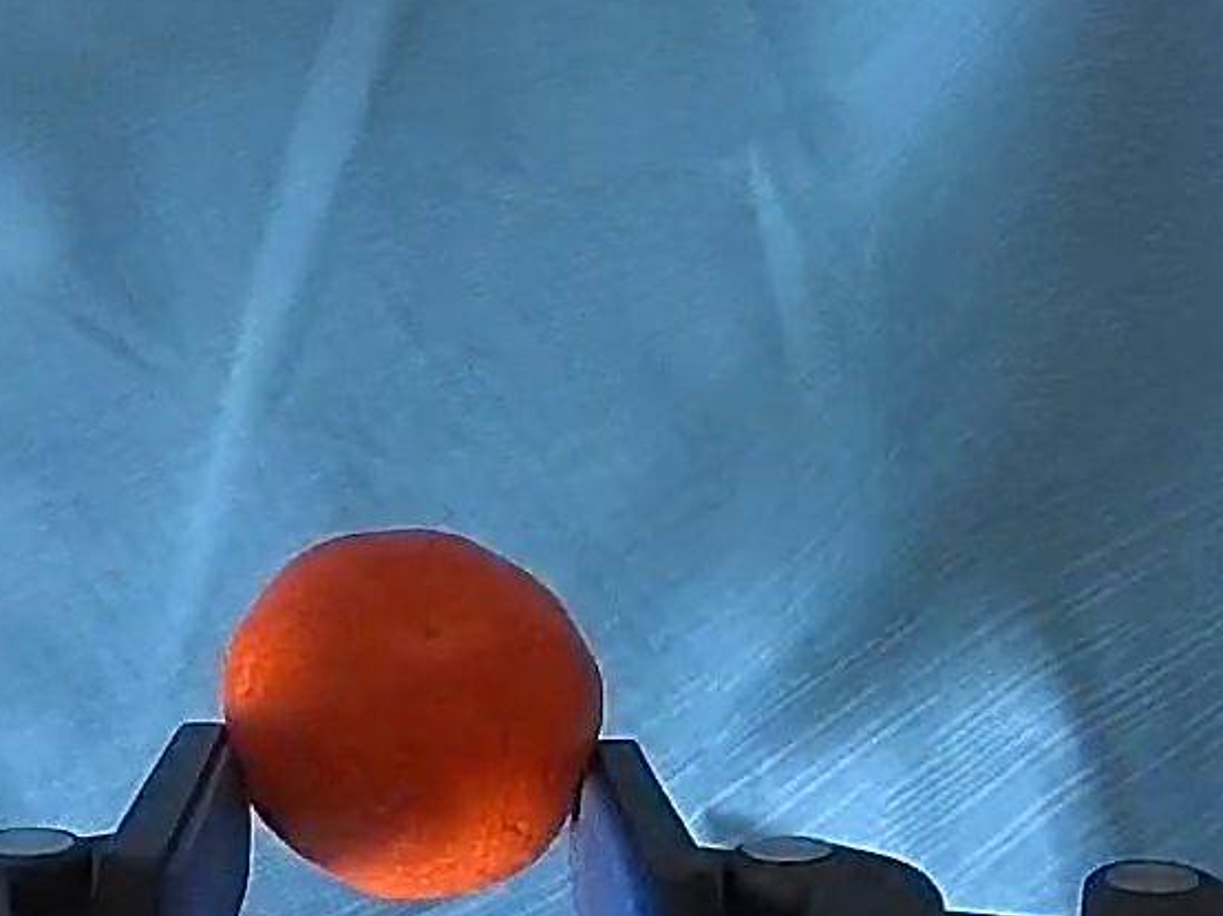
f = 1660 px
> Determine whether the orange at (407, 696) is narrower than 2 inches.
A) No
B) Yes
B) Yes
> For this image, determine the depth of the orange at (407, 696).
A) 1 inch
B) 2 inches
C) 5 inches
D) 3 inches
C) 5 inches
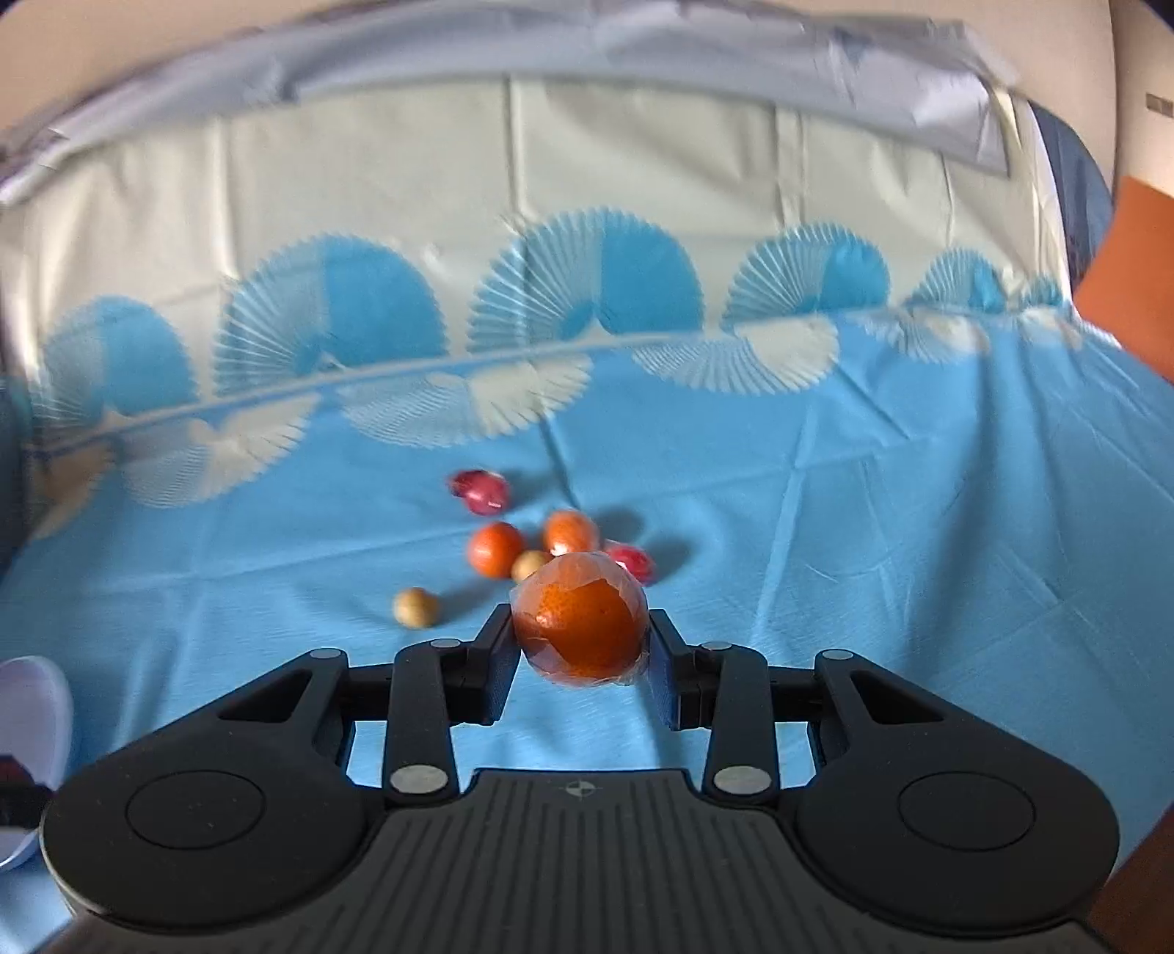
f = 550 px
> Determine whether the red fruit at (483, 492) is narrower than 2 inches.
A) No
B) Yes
B) Yes
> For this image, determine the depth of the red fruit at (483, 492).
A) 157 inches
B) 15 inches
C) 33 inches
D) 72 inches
B) 15 inches
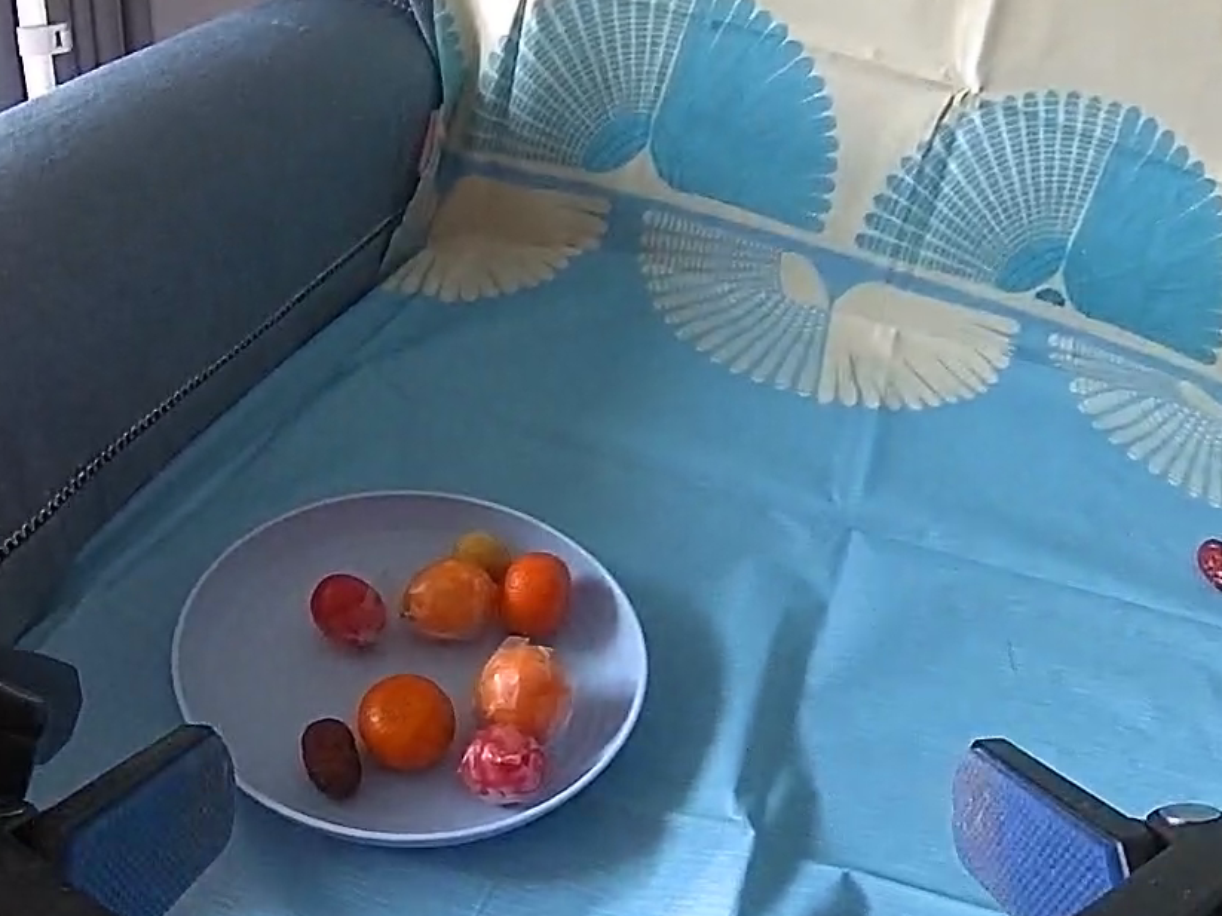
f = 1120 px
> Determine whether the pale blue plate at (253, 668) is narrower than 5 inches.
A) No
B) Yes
A) No
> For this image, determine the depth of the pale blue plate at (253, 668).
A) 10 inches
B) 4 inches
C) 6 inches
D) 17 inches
D) 17 inches
